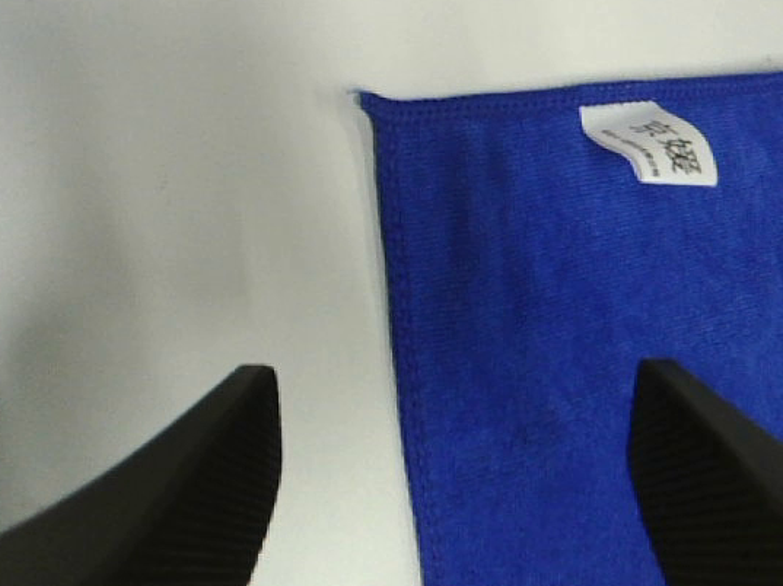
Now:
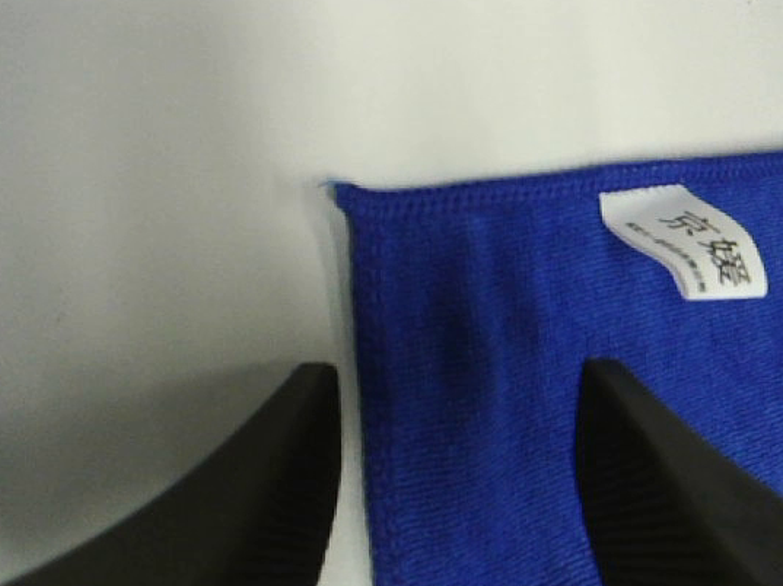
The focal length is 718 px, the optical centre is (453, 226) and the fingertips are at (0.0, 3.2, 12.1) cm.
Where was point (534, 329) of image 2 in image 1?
[525, 216]
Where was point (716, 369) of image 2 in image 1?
[689, 260]
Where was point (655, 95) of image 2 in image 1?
[629, 26]
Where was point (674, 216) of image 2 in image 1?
[642, 124]
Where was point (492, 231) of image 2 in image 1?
[488, 135]
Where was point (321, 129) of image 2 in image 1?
[346, 49]
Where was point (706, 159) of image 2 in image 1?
[675, 80]
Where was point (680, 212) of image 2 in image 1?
[648, 121]
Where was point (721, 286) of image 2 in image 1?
[673, 173]
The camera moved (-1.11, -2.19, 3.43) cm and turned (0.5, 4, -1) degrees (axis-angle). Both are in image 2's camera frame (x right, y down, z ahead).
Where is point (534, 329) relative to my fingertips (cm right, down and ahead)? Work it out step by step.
Match in image 1: (525, 216)
Lens distortion: small
Without the rotation = (525, 216) rotated by (-0.5, -4, 1) degrees = (475, 223)
Parallax in y = 223 - 329 = -106 px
Pixels from centre = 223 - 226 = -3 px
Depth = (focal length * move down - pixels from centre * move ahead) / parallax = (718 * (-2.19) - (-3) * 3.43) / (-106) = (-1572.42 - (-10.29)) / (-106) = -1562.13 / (-106) = 14.7 cm
Right of the camera = (x - centre x) * depth / focal length = (534 - 453) * 14.7 / 718 = 1.7 cm
Down from the camera = (y - centre y) * depth / focal length = (329 - 226) * 14.7 / 718 = 2.1 cm
Offset = (right, down, depth) - fingertips = (1.7, 2.1, 14.7) - (0.0, 3.2, 12.1) = (1.7, -1.1, 2.6) cm
Would the fingertips close on that exact spot? no
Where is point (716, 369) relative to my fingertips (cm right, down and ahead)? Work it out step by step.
Match in image 1: (689, 260)
Lens distortion: small
Without the rotation = (689, 260) rotated by (-0.5, -4, 1) degrees = (634, 269)
Parallax in y = 269 - 369 = -100 px
Pixels from centre = 269 - 226 = 43 px
Depth = (focal length * move down - pixels from centre * move ahead) / parallax = (718 * (-2.19) - 43 * 3.43) / (-100) = (-1572.42 - 147.49) / (-100) = -1719.91 / (-100) = 17.2 cm
Right of the camera = (x - centre x) * depth / focal length = (716 - 453) * 17.2 / 718 = 6.3 cm
Down from the camera = (y - centre y) * depth / focal length = (369 - 226) * 17.2 / 718 = 3.4 cm
Offset = (right, down, depth) - fingertips = (6.3, 3.4, 17.2) - (0.0, 3.2, 12.1) = (6.3, 0.2, 5.1) cm
Would the fingertips close on that exact spot? no
